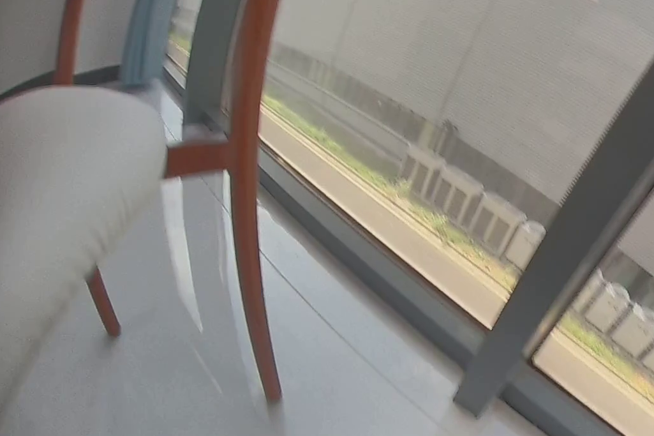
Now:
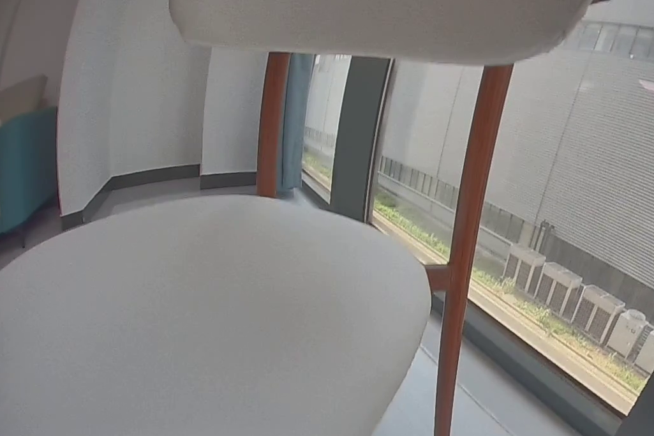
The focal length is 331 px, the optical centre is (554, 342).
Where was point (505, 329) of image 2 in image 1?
[363, 230]
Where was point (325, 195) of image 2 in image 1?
[181, 79]
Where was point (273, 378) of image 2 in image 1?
out of view
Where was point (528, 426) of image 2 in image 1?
[381, 343]
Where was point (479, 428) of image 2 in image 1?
[322, 347]
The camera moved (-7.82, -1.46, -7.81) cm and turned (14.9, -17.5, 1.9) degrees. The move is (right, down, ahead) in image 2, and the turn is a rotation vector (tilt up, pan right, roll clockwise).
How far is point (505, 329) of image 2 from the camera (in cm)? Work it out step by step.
In image 1: (363, 230)
Lens distortion: too large to triangulate
Estimated depth: about 89.2 cm
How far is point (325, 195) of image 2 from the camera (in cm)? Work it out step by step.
In image 1: (181, 79)
Lens distortion: too large to triangulate
Estimated depth: about 133.4 cm
